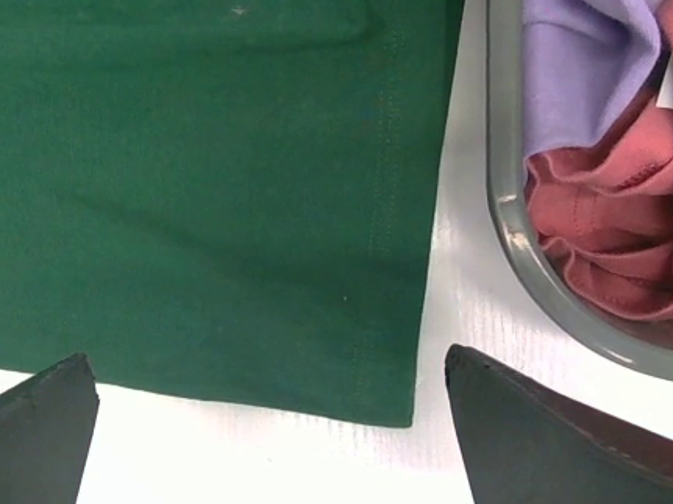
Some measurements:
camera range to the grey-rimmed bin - 174 mm
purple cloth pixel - (x=589, y=2)
